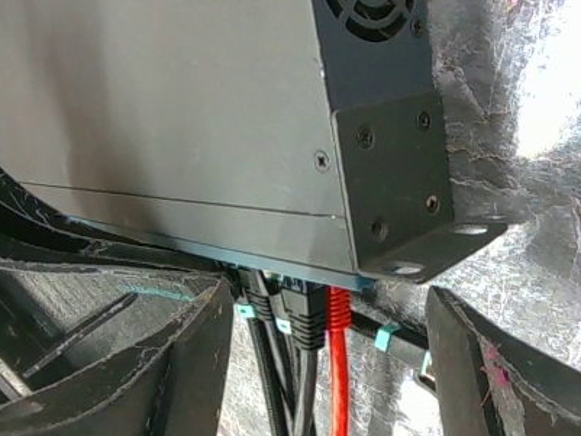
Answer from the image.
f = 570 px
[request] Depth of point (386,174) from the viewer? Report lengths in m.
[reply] 0.148m.
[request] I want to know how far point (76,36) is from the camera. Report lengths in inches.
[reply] Around 9.1in.
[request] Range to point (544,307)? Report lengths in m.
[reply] That's 0.155m.
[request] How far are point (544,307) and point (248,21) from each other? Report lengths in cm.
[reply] About 11.3cm, straight-line.
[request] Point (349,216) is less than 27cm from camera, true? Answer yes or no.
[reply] Yes
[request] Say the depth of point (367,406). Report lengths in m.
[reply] It's about 0.230m away.
